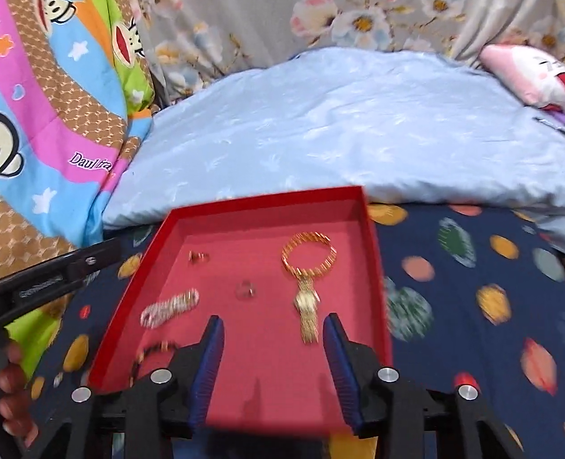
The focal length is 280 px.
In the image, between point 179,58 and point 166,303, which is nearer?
point 166,303

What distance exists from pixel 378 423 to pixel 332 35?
3.623 feet

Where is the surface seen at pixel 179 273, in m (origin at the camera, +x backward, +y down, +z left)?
(-0.320, 0.052, 0.126)

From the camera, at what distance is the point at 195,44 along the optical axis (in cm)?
87.7

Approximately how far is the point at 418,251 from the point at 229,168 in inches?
11.61

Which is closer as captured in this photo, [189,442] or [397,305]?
[189,442]

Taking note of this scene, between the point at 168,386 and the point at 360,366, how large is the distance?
0.06 meters

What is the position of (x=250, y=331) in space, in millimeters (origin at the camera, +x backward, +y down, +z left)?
(-243, 93, 29)

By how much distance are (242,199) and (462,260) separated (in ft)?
0.85

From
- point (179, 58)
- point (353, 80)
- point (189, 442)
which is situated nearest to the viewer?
point (189, 442)

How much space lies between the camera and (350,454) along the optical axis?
5.68 inches

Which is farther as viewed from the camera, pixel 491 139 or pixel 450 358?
pixel 491 139

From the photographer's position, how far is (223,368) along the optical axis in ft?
0.72

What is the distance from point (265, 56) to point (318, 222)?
89.6 cm

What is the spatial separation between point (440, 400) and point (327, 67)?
3.207 feet

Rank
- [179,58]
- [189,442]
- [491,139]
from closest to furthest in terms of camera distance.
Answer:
[189,442] → [491,139] → [179,58]

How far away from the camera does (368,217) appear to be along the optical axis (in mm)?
256

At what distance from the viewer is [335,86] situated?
674mm

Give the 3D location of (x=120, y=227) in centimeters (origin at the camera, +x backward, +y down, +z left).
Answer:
(-41.8, -0.9, 27.5)

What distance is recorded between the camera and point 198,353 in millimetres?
86

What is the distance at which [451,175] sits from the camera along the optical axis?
12.18 inches

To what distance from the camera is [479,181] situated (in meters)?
0.29

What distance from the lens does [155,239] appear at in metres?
0.30
